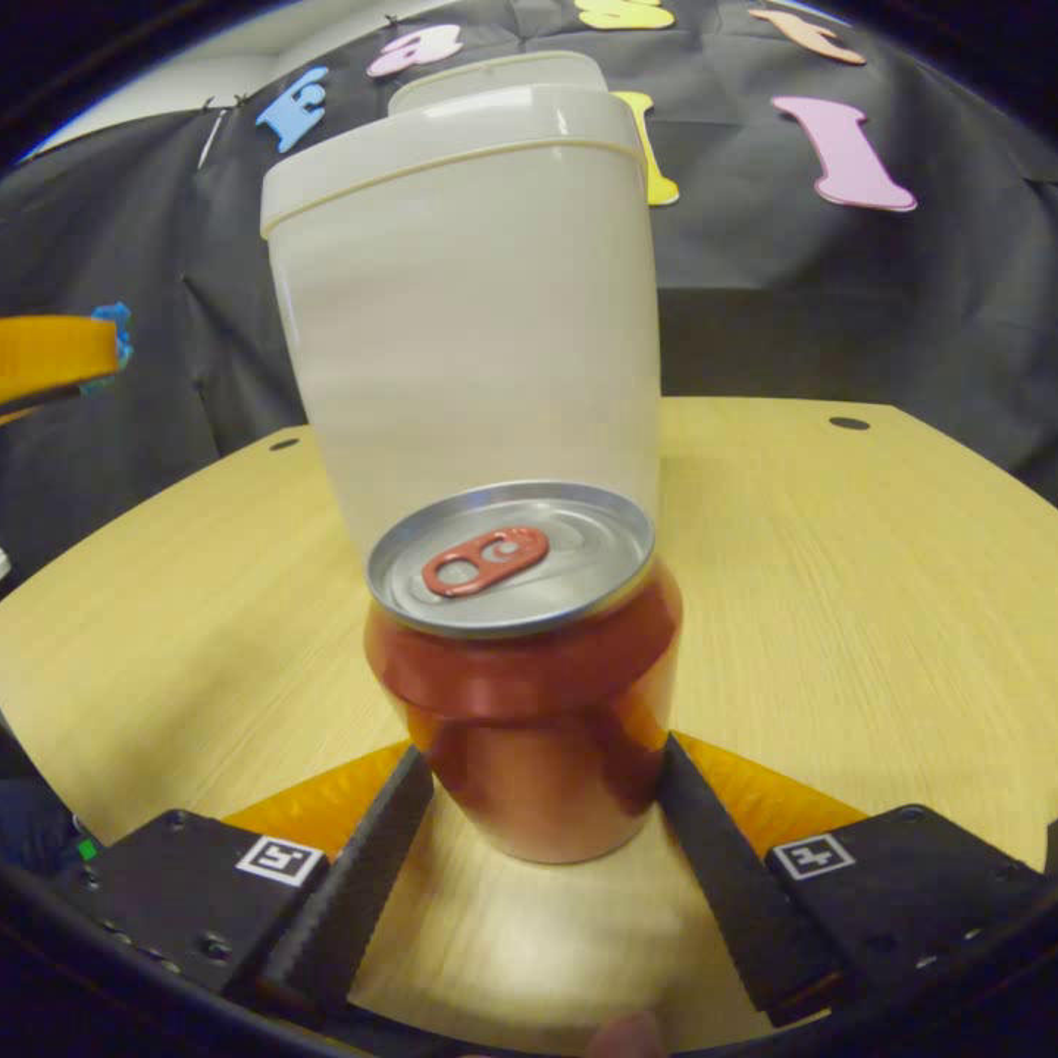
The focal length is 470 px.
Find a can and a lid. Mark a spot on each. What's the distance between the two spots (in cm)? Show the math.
Can: pixel (520, 637), depth ≈ 7.7 cm
Lid: pixel (520, 553), depth ≈ 8.9 cm
Difference in the image plane ≈ 1.6 cm
Depth difference = 8.9 - 7.7 = 1.2 cm
Distance = √(difference in the image plane² + depth difference²) = √(1.6² + 1.2²) = 2.0 cm
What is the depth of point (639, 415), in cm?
21.5
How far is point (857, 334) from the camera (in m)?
0.502
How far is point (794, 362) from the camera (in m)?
0.567
